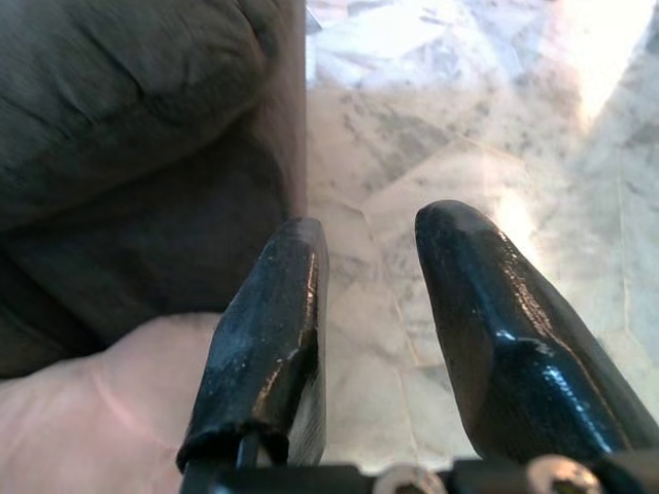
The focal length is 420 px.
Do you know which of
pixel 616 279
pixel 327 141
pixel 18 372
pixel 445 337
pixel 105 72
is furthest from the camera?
pixel 327 141

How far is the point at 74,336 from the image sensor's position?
374 millimetres

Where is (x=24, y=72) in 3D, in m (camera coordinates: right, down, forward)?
(-0.125, -0.067, 0.168)

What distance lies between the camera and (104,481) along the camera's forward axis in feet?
1.053

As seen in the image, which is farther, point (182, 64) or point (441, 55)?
point (441, 55)

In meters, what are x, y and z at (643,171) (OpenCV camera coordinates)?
(0.635, -0.131, 0.834)

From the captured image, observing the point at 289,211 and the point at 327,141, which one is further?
the point at 327,141

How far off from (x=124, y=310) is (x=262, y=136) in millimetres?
219

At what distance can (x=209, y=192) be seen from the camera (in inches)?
10.09

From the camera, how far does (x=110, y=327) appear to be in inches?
14.81

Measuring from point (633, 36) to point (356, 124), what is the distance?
2.747ft

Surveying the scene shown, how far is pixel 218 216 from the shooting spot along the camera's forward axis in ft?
0.893

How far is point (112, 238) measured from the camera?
288 millimetres

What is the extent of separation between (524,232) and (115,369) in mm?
696

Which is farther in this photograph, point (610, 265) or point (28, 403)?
point (610, 265)

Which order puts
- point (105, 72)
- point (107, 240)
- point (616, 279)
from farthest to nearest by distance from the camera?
1. point (616, 279)
2. point (107, 240)
3. point (105, 72)

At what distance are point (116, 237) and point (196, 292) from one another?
80mm

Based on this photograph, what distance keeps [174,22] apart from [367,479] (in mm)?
185

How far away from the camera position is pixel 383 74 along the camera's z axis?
3.689ft

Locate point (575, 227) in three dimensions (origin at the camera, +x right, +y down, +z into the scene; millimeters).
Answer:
(455, -16, 763)

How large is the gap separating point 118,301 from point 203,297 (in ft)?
0.237

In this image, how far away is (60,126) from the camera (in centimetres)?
17.6

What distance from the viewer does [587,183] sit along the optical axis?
0.825m
